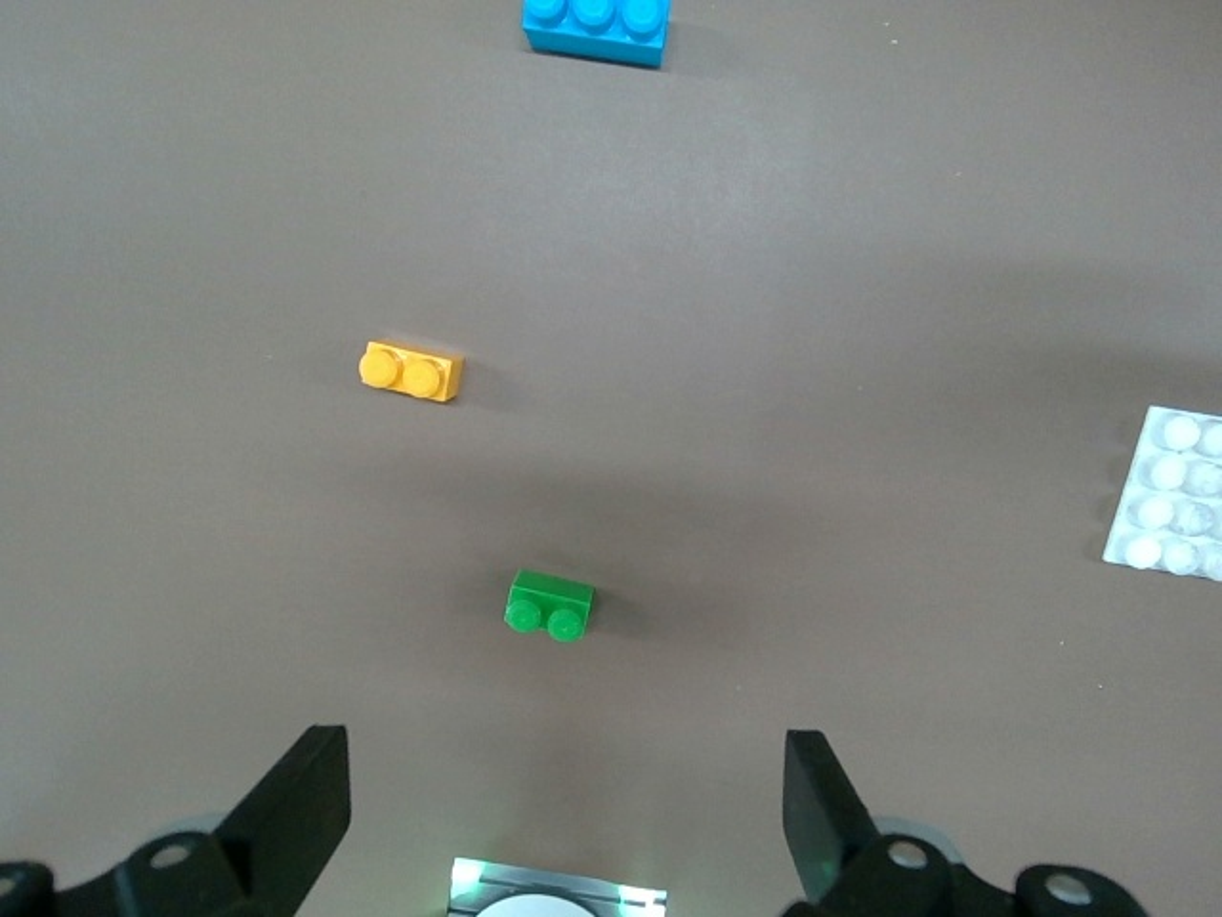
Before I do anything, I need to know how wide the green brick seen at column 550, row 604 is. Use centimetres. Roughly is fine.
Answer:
4
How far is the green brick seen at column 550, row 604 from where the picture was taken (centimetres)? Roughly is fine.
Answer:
56
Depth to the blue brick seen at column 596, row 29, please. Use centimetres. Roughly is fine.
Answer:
48
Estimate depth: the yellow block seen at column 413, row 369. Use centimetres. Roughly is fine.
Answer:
53
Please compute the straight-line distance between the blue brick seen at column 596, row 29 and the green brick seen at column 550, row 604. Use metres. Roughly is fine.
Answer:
0.40
